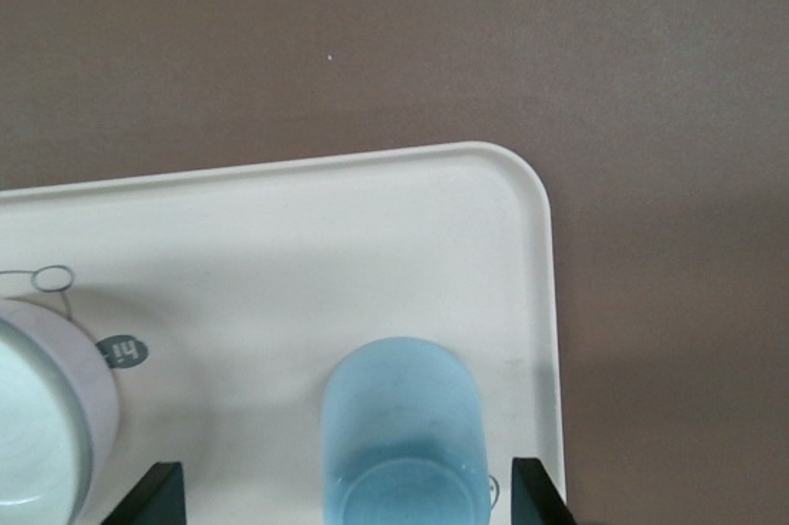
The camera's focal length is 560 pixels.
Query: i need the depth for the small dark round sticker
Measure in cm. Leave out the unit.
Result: 25.4
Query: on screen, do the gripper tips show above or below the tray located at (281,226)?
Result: below
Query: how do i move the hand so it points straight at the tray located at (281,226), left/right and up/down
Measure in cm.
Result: left 3.6, up 7.1
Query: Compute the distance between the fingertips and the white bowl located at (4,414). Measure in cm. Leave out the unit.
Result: 17.5
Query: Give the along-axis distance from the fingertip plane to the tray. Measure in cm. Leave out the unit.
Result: 8.9
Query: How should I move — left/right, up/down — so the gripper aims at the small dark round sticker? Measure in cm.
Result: left 11.0, up 1.3
